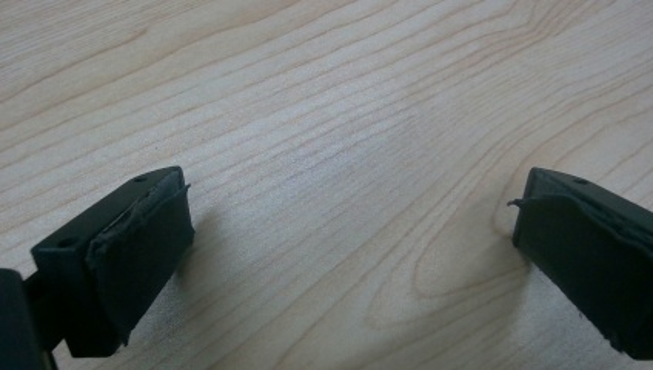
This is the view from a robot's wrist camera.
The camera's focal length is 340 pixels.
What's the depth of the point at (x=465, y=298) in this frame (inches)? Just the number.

3.9

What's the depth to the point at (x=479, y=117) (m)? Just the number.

0.123

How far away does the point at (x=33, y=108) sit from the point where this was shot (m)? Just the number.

0.121

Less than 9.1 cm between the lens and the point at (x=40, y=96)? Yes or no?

no

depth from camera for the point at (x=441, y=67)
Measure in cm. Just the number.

13.2

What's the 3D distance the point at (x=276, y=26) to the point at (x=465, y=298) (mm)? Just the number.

123

